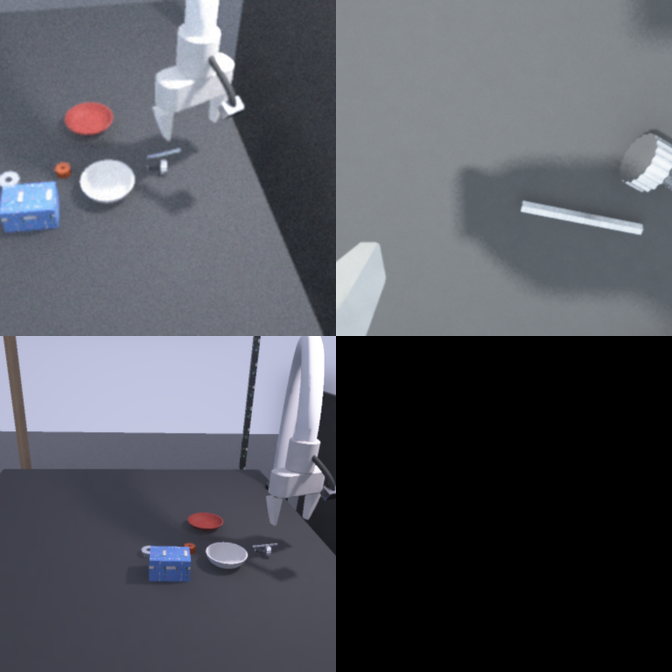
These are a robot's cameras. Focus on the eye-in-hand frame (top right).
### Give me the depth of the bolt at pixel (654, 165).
184 millimeters

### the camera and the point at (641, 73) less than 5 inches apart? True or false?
False

